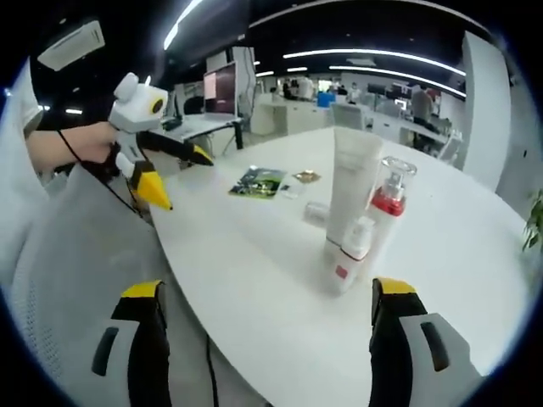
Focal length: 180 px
1. In this picture, how far from the camera is pixel column 355, row 160 (cm)? Digits only.
17.5
2. How much distance lies between pixel column 355, row 160 and pixel column 394, row 194, point to point (cm)? Digits only.
5.7
3. Find the distance between pixel column 271, row 121 and the camera. Give it in cm. Digits only.
337.3
4. What's the z-distance of pixel column 405, row 235 from the camera (cm)? Digits only.
27.5
